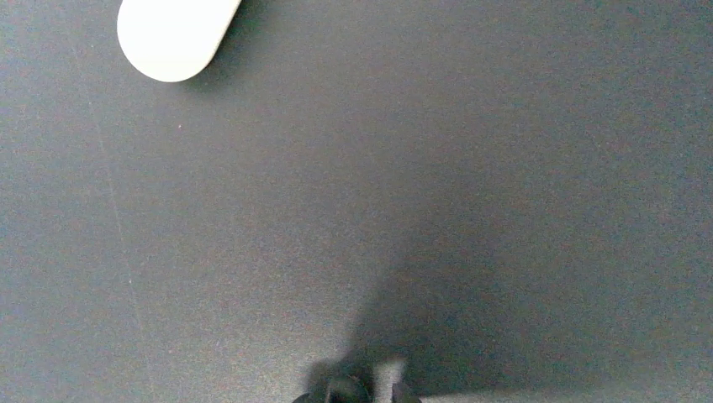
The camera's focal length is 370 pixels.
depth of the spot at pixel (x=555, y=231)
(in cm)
10.5 centimeters
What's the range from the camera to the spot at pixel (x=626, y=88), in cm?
10.3 centimeters
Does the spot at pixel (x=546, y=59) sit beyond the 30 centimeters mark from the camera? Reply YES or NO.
NO
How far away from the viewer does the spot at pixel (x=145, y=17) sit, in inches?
5.2 inches
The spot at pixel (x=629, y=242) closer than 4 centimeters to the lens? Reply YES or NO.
NO
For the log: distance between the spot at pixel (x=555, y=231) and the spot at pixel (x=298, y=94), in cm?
9.6 centimeters
